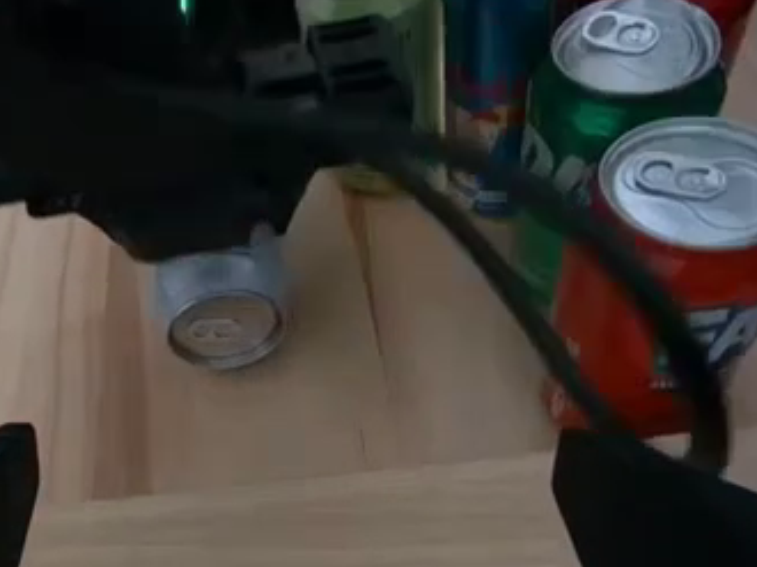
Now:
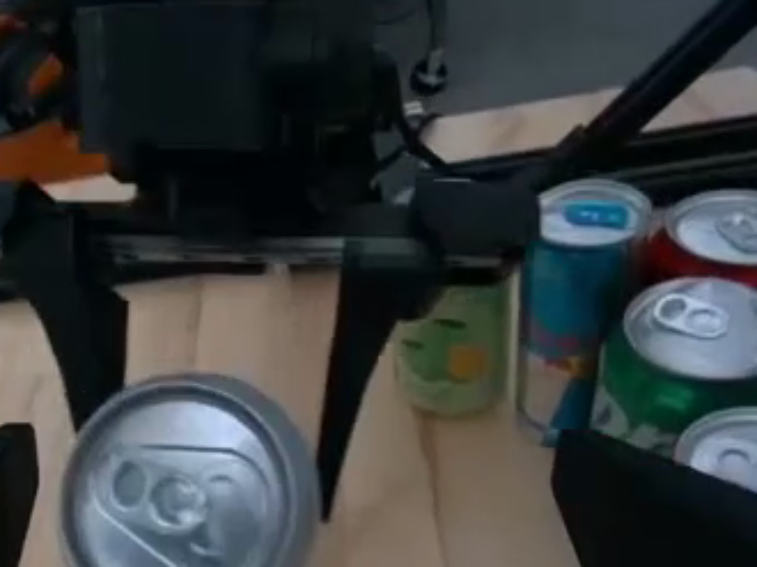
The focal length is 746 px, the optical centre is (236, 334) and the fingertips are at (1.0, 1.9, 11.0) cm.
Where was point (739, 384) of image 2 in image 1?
[669, 96]
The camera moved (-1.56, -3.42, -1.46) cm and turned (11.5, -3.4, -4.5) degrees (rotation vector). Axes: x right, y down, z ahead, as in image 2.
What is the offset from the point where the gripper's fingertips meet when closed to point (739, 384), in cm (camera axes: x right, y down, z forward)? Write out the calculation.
Match in image 1: (669, 96)
Lens distortion: small
Without the rotation = (669, 96) rotated by (-11.5, 3.4, 4.5) degrees = (724, 283)
Parallax in y = 283 - 384 = -101 px
Pixels from centre = 283 - 334 = -51 px
Depth = (focal length · move down - pixels from centre · move ahead) / parallax = (746 · (-3.42) - (-51) · (-1.46)) / (-101) = (-2551.32 - 74.46) / (-101) = -2625.78 / (-101) = 26.0 cm
Right of the camera ≈ 17.8 cm
Down from the camera ≈ 1.8 cm
Offset = (right, down, depth) - fingertips = (17.8, 1.8, 26.0) - (1.0, 1.9, 11.0) = (16.8, -0.1, 15.0) cm
Between the fingers? no
